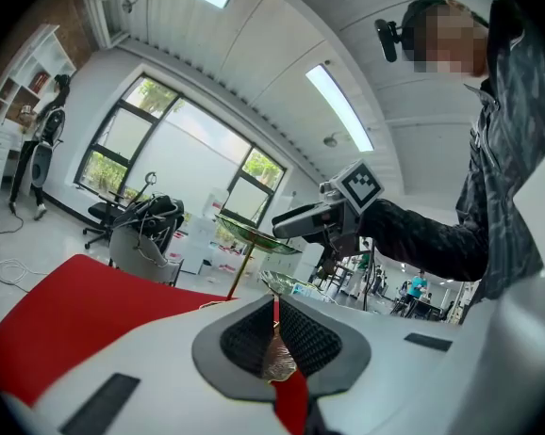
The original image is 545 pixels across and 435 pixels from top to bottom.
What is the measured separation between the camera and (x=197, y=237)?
1912 millimetres

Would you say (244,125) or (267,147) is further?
(267,147)

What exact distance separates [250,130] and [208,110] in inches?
34.82

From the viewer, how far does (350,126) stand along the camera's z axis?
1.37 m

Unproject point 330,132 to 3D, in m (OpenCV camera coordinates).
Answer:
(0.939, -1.415, 2.053)

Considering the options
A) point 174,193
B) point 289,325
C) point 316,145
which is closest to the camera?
point 289,325

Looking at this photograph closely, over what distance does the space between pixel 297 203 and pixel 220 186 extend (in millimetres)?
1512

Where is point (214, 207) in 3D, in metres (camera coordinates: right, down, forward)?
(-0.852, -0.149, 2.021)

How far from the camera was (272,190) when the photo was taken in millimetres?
3194

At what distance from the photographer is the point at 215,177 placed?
2.53 metres

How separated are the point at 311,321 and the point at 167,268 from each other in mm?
920

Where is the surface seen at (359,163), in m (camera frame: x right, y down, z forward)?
(0.136, -0.087, 0.196)

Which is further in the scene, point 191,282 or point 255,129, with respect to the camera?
point 255,129

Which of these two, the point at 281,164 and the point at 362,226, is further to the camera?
the point at 281,164

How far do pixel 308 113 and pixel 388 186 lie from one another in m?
2.04

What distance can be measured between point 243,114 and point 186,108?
42.54 inches

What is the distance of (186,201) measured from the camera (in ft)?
7.68

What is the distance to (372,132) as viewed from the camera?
1593 millimetres

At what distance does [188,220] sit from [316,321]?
110.78 inches

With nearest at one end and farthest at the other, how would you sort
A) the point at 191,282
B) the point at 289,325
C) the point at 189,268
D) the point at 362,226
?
the point at 289,325 → the point at 362,226 → the point at 191,282 → the point at 189,268

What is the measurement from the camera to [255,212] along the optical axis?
311.6 centimetres

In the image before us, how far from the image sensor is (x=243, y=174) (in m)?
2.80

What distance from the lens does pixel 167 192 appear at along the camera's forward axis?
2143mm
